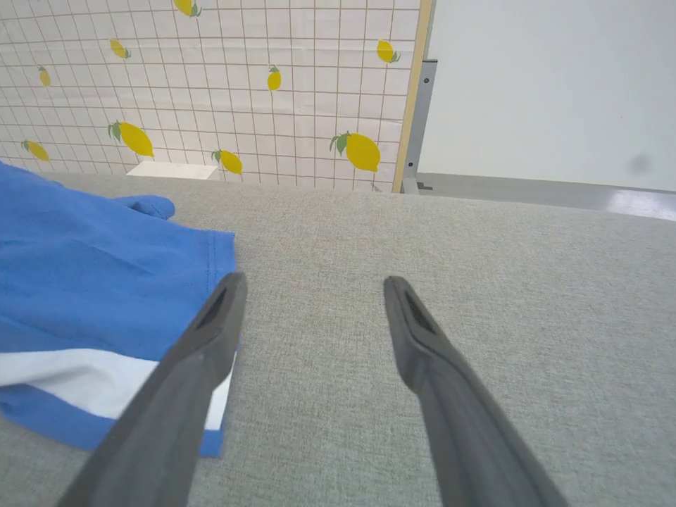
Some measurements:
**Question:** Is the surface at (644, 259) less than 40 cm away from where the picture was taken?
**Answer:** Yes.

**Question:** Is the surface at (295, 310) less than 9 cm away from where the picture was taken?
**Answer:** No.

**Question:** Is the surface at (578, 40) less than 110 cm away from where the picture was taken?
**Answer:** Yes.

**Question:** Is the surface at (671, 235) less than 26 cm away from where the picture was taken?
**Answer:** No.

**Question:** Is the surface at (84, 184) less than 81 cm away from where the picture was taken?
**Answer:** Yes.

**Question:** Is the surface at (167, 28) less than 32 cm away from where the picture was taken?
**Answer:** No.

